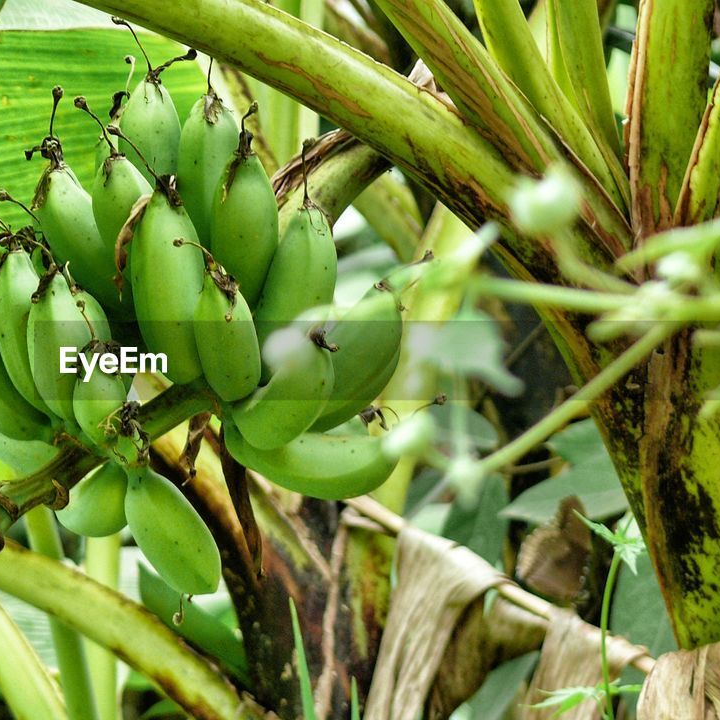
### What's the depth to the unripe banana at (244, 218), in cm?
96.1

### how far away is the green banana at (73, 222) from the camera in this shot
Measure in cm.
100.2

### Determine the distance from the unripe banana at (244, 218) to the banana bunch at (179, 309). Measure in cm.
7.1

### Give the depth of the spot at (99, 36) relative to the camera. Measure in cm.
133.2

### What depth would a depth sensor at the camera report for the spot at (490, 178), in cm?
101.5

